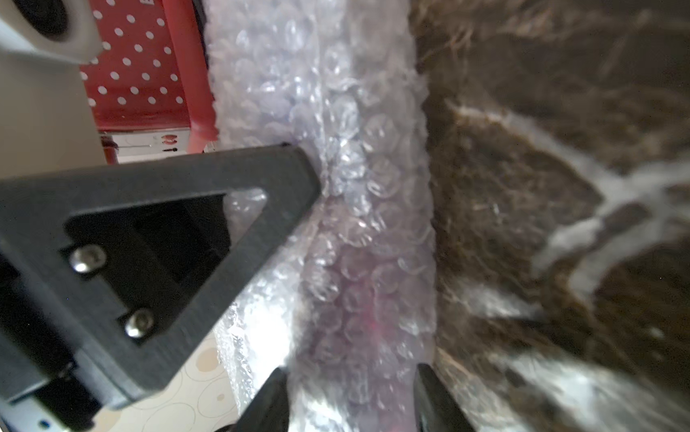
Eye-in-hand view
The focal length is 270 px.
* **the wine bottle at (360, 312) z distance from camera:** 3.3 in
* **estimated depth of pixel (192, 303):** 3.1 in
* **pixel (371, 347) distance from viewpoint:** 3.3 in
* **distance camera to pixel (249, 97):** 3.3 in
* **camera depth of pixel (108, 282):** 2.9 in
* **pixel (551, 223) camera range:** 2.5 in
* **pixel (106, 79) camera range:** 10.3 in
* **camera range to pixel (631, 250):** 2.0 in
